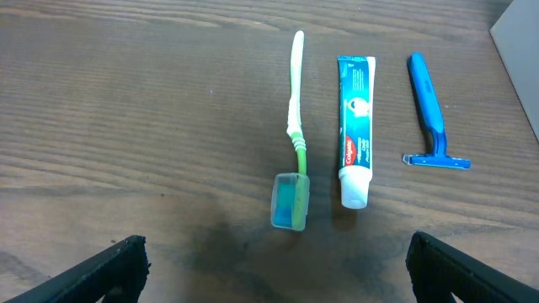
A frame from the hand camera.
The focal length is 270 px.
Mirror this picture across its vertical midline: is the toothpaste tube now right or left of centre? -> Left
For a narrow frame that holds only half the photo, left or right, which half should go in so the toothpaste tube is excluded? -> Left
